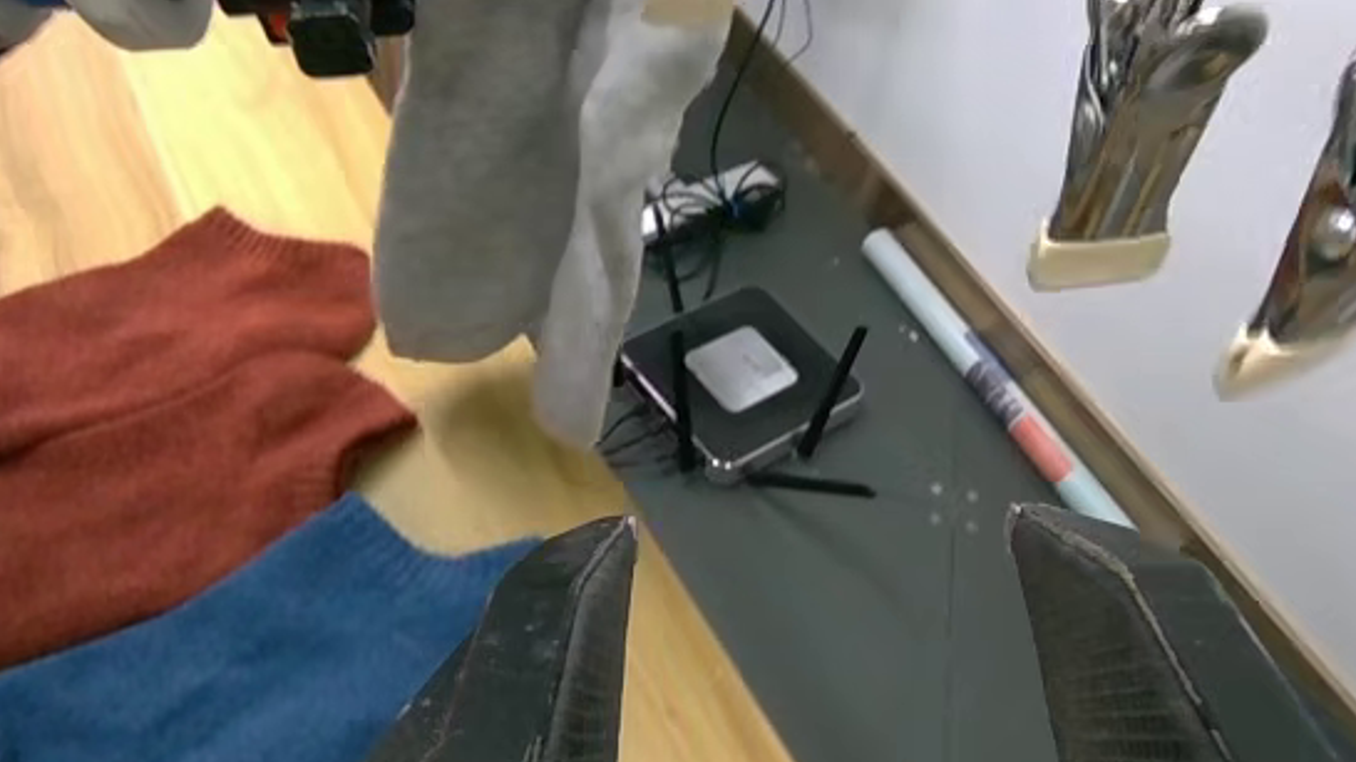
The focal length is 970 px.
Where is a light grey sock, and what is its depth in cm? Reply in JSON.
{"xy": [480, 170], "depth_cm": 27.9}
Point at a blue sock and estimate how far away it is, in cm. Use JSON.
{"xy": [110, 753], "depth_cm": 26.8}
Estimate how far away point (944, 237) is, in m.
1.321
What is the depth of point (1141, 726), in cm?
7.1
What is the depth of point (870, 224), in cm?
147.7
